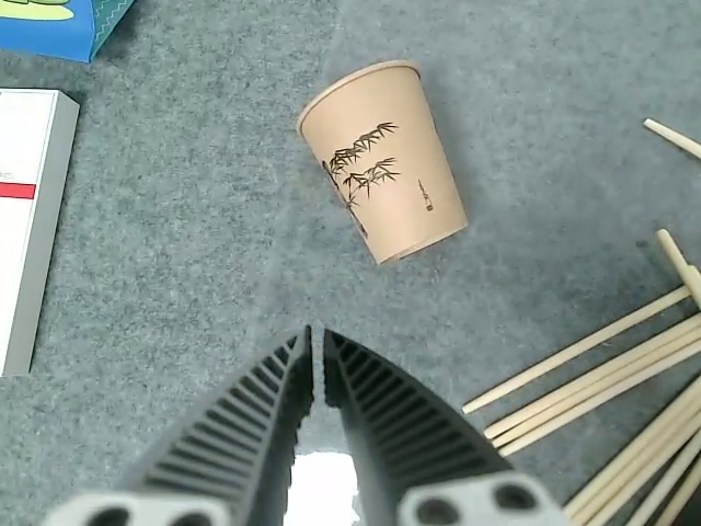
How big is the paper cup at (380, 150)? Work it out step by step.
Physical size ~ 9.1 cm
Edge pixels: (346, 76), (426, 246)
Size in the image = sqrt((426 - 346)**2 + (246 - 76)**2) = 188 px
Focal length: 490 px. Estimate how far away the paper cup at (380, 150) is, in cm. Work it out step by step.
Distance from the camera = focal length * physical size / size in the image = 490 * 9.1 / 188 = 23.7 cm
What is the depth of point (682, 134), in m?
0.282
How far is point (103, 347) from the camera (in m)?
0.314
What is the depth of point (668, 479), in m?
0.251
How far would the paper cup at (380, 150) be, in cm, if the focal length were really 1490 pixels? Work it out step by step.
Distance from the camera = focal length * physical size / size in the image = 1490 * 9.1 / 188 = 72.1 cm
